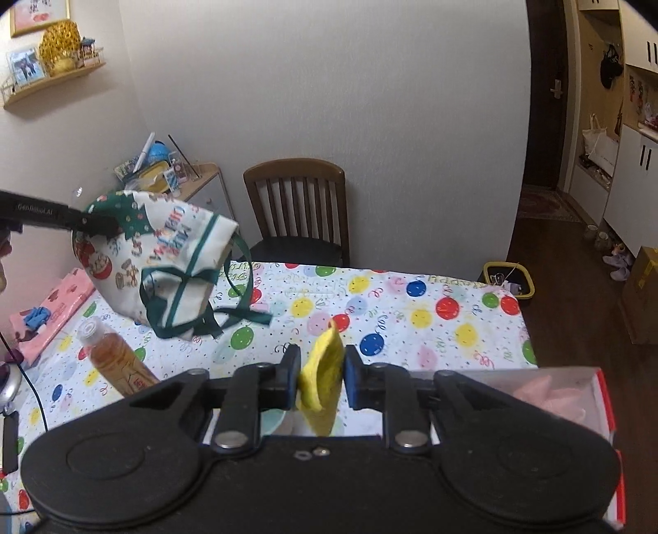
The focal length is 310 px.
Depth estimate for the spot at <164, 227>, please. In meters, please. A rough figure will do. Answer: 0.25 meters
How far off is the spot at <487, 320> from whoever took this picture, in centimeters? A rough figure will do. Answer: 48 centimeters
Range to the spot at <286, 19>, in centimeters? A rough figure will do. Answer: 79 centimeters
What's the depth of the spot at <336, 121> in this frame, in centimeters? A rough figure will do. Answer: 104 centimeters
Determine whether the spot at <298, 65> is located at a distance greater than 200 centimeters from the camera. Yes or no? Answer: no
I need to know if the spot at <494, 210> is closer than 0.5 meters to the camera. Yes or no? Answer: no
